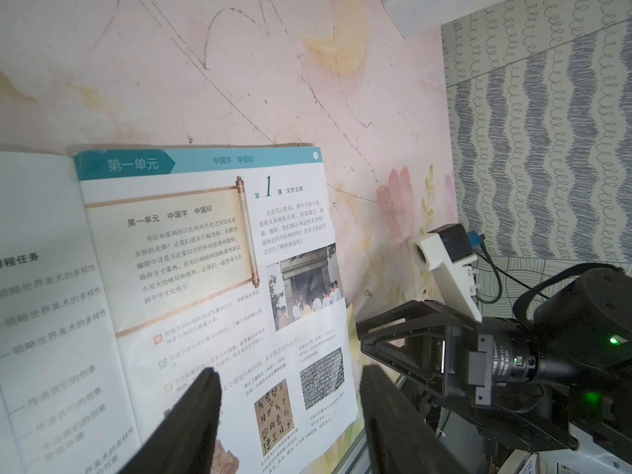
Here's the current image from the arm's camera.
How far does the camera sit from the spot at <17, 442>? Answer in a sentence. The distance between the lens and the spot at <17, 442> is 0.108 m.
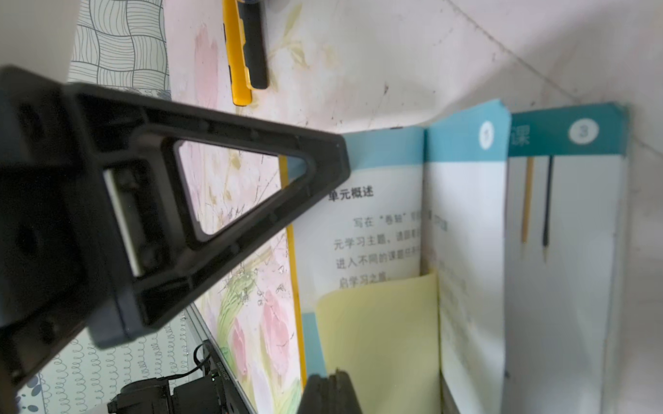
How far does the camera sit from the spot at <590, 20>? Answer in a sentence. The distance between the lens and the spot at <590, 20> is 0.091 m.
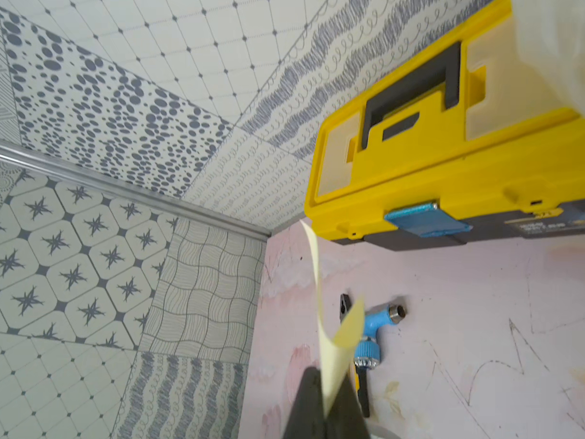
How far does the camera sit from the spot at <31, 124>? Answer in a sentence. The distance between the lens and the spot at <31, 124> is 0.685 m.
